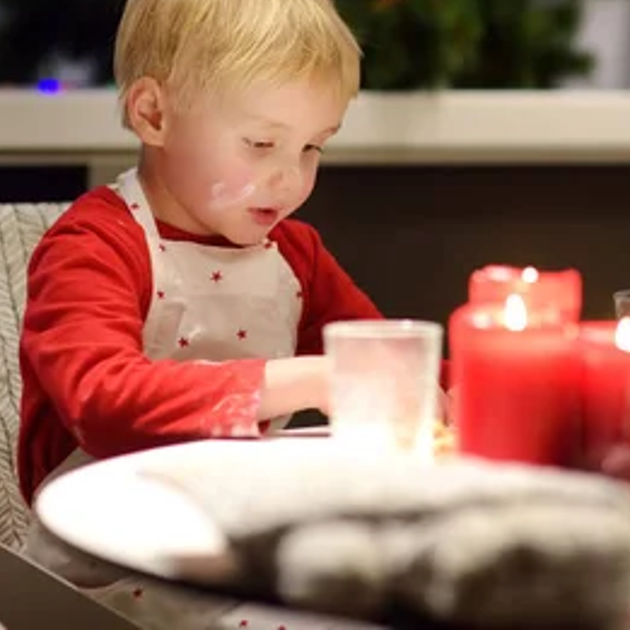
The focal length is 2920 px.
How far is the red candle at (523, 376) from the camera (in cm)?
165.8
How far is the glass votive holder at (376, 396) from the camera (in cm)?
178.3
